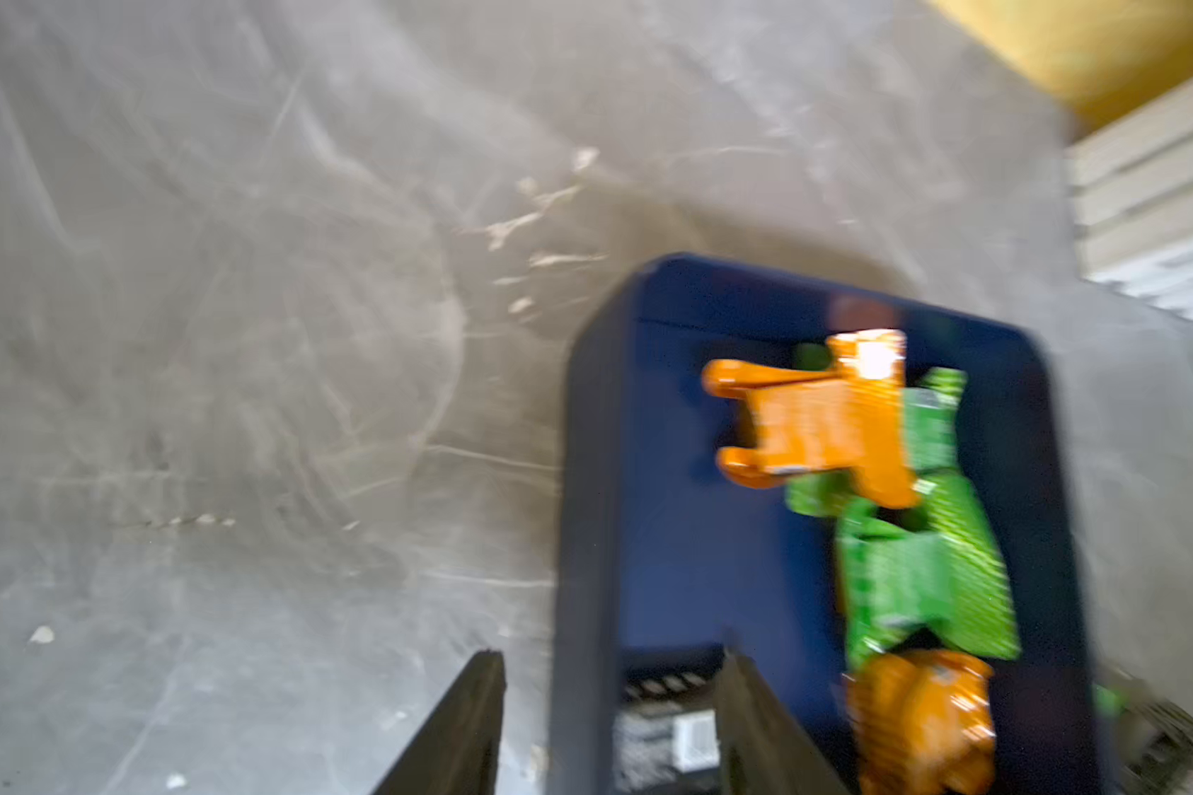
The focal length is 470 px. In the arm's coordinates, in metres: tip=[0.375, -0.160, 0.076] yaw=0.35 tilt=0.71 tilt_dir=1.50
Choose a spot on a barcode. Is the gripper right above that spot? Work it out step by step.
Barcode: pixel (695, 726)
Going straight down, the gripper lands at: (529, 603)
Gap right in the image ≈ 0.054 m
Gap up in the image ≈ -0.037 m
Image right, in the arm's axes = (cos(yaw), sin(yaw)) = (cos(0.35), sin(0.35)) = (0.939, 0.343)
Image up, in the arm's axes = (-sin(yaw), cos(yaw)) = (-0.343, 0.939)
Move = gap right × image right + gap up × image up = 0.054 × (0.939, 0.343) + (-0.037) × (-0.343, 0.939) = (0.063, -0.016) m
Target = tip + move = (0.375, -0.160) + (0.063, -0.016) = (0.438, -0.176) m
Length of the move = √(0.063² + (-0.016)²) = 0.065 m
Lined up (within 0.02 m)? 0.065 ≥ 0.02, so no
